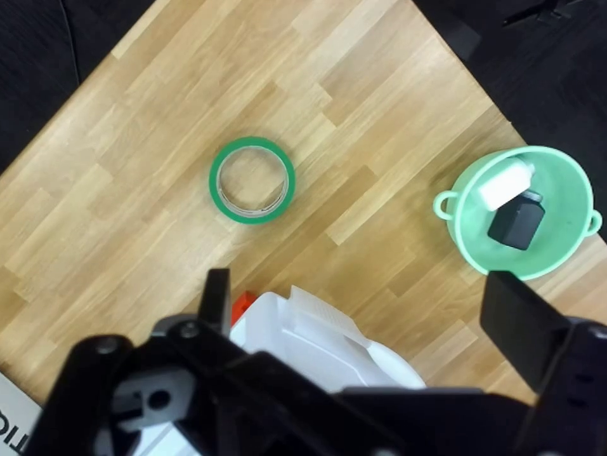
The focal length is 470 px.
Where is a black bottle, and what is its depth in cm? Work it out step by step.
Location: (517, 221)
Edge pixels: (505, 244), (530, 192)
Size in the image = sqrt((530 - 505)^2 + (244 - 192)^2) = 58 px
True size ≈ 6.6 cm
Depth = focal length * true size / size in the image = 470 * 6.6 / 58 = 53.5 cm
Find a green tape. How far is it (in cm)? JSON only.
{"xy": [288, 180], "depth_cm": 52.7}
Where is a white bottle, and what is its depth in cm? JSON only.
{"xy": [503, 183], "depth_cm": 53.1}
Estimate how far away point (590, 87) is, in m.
1.327
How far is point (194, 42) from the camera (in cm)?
51.2
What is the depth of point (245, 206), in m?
0.563
